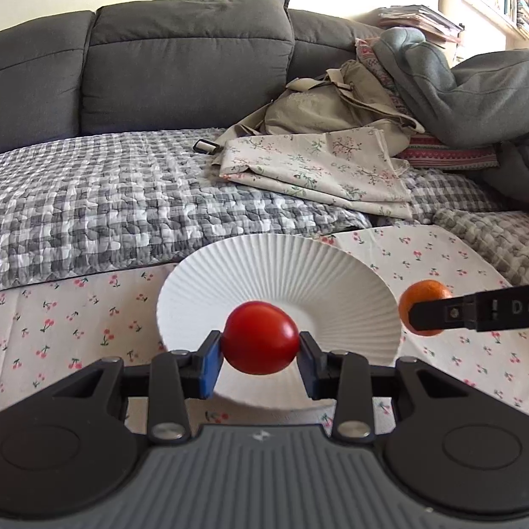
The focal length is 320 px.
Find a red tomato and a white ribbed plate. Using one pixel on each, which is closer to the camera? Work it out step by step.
Red tomato: at (261, 341), depth ≈ 13.0 cm
White ribbed plate: at (336, 299), depth ≈ 30.8 cm
Compare the depths: 13.0 < 30.8
Closer to the camera: red tomato
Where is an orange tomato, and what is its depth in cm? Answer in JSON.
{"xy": [428, 289], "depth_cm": 19.0}
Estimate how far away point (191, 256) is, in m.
0.311
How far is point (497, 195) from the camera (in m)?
0.558
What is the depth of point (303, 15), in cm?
78.7
